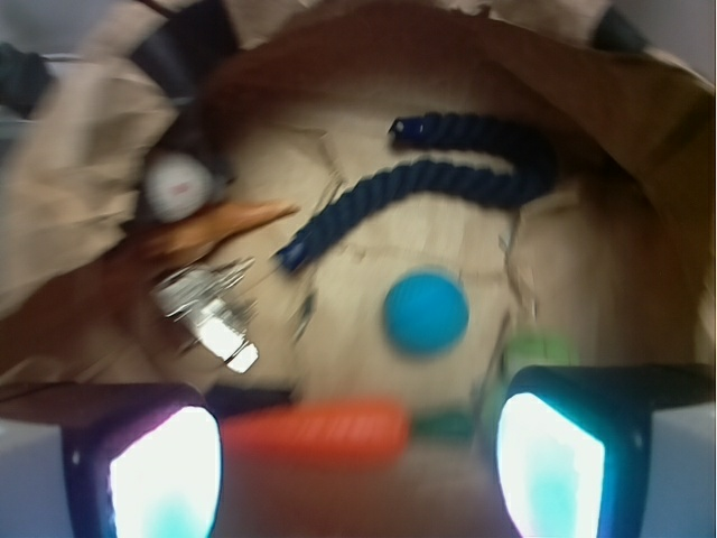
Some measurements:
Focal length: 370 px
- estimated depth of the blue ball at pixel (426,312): 16.9 centimeters
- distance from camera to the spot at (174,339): 18.8 centimeters
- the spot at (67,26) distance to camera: 20.8 centimeters
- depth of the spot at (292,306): 19.2 centimeters
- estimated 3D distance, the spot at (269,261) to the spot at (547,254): 14.6 centimeters
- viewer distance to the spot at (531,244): 19.2 centimeters
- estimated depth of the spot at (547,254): 19.0 centimeters
